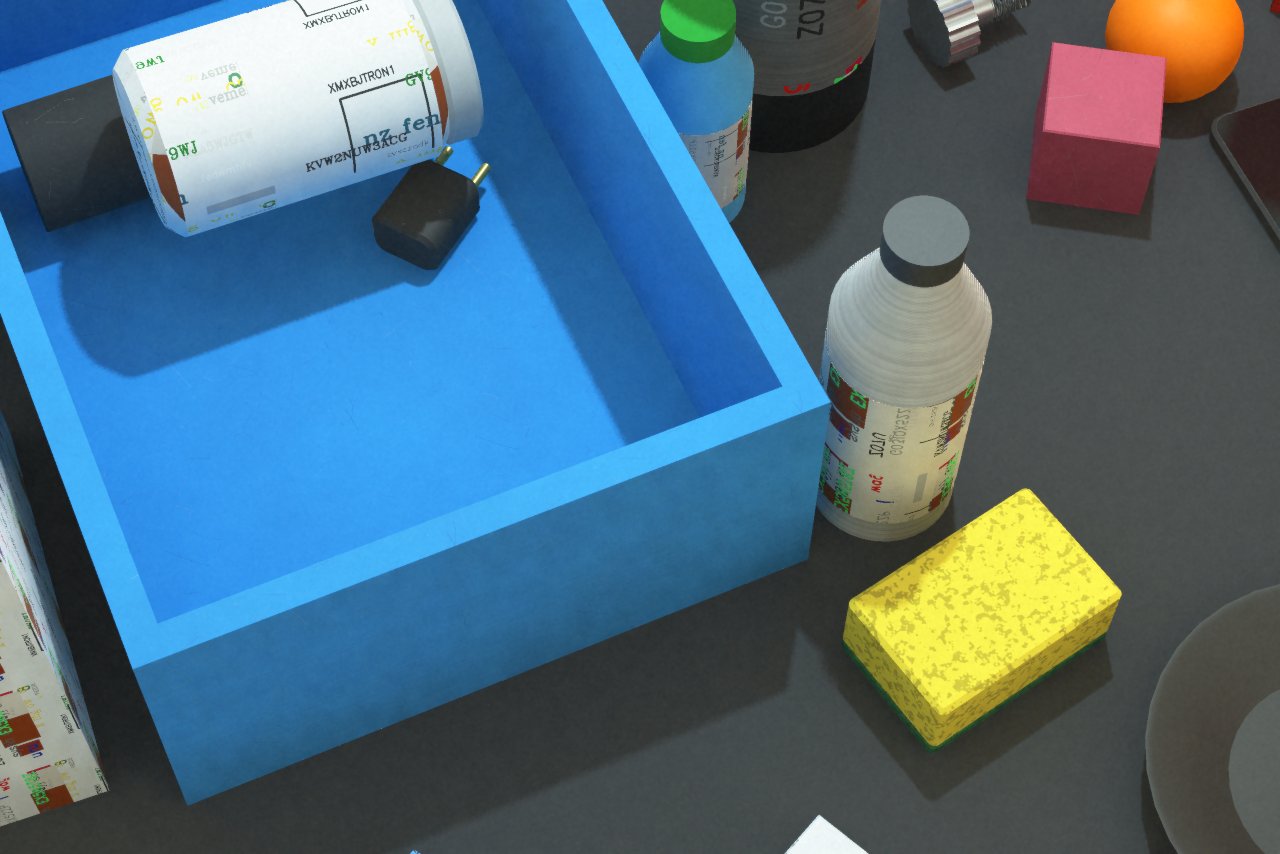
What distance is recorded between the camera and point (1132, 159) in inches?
40.32

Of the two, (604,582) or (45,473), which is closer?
(604,582)

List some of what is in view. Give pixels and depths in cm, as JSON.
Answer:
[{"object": "jar", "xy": [294, 103], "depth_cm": 95.0}, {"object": "sponge", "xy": [979, 619], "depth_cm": 91.2}]

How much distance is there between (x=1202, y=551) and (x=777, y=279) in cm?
21.2

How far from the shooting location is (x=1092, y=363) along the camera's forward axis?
40.03 inches

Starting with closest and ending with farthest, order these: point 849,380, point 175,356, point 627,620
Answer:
point 849,380, point 627,620, point 175,356

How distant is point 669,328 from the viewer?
993 millimetres

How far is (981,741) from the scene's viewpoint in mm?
928

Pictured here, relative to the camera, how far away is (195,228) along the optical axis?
0.968m

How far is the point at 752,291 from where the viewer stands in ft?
2.918

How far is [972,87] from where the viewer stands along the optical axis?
109.2cm

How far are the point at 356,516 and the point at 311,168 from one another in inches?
5.52

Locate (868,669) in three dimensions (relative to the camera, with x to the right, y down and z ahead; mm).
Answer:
(88, 93, 934)

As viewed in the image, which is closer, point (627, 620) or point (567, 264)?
point (627, 620)

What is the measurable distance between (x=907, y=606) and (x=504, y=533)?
16.8 centimetres

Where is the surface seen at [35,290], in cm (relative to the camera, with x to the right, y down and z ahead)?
(-25.6, -5.8, 102.8)

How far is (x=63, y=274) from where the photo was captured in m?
1.032

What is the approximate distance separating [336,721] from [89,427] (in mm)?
179
